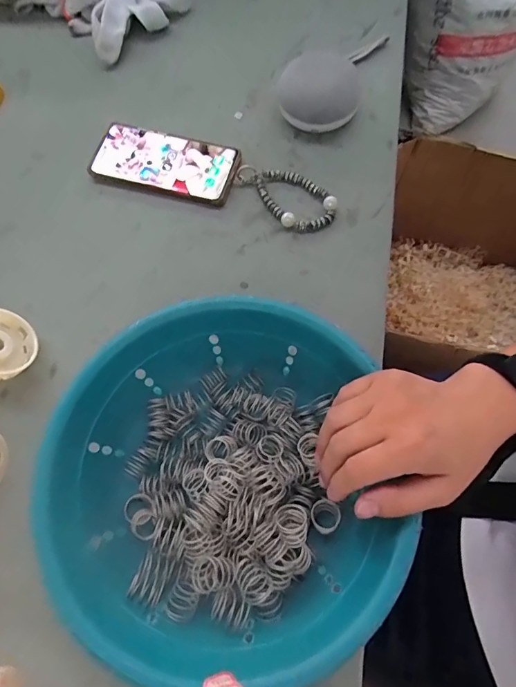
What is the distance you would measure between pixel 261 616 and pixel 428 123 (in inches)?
53.01

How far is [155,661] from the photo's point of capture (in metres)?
0.262

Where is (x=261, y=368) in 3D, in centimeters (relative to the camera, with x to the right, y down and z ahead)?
(0.4, 2.4, 39.7)

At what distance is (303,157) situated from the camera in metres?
0.496

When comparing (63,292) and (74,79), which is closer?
(63,292)

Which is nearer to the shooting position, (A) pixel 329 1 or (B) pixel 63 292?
(B) pixel 63 292

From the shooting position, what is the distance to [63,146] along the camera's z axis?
505 mm

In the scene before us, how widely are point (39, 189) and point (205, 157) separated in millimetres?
197

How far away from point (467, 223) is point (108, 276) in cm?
88.5

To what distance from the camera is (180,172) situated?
1.589ft

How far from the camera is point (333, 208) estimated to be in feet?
1.520

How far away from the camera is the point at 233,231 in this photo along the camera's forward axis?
1.548 ft

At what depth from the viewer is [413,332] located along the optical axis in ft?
3.245

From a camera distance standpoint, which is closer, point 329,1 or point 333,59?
point 333,59

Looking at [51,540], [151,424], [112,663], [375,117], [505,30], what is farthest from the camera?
[505,30]

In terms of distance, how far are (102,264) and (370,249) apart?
297mm

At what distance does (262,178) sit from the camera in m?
0.481

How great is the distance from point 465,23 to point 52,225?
3.489 feet

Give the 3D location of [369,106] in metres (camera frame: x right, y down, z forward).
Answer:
(0.135, -0.289, 0.509)

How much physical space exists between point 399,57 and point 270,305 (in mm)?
454

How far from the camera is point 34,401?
0.405 m

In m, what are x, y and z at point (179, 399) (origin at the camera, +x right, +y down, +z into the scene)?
(-0.070, 0.050, 0.374)

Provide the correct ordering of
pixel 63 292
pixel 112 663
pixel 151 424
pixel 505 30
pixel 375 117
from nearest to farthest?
pixel 112 663 → pixel 151 424 → pixel 63 292 → pixel 375 117 → pixel 505 30
